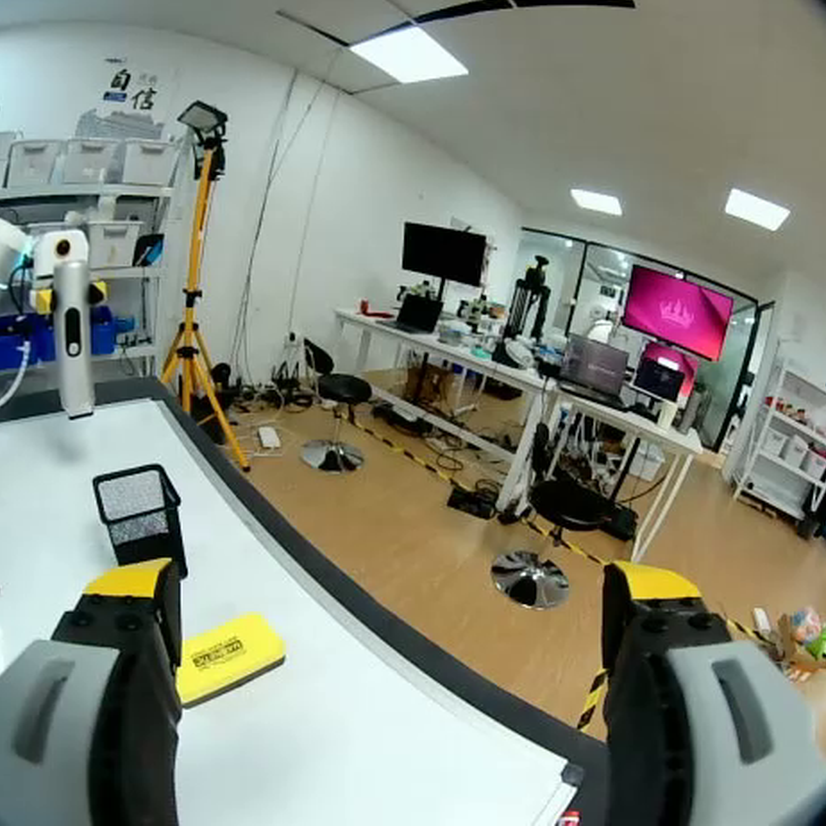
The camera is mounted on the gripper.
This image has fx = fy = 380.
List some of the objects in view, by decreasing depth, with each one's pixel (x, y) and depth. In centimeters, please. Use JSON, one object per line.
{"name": "black monitor", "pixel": [449, 254], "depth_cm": 237.2}
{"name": "laptop", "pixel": [417, 315], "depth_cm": 233.0}
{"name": "laptop", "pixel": [590, 370], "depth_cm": 174.4}
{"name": "pink screen monitor", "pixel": [671, 356], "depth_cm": 163.7}
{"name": "pink screen monitor", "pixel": [682, 313], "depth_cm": 148.9}
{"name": "white storage bin", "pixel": [111, 244], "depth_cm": 127.9}
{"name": "white storage bin", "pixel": [145, 161], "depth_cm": 122.4}
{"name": "black mesh pen holder", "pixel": [138, 506], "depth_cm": 31.4}

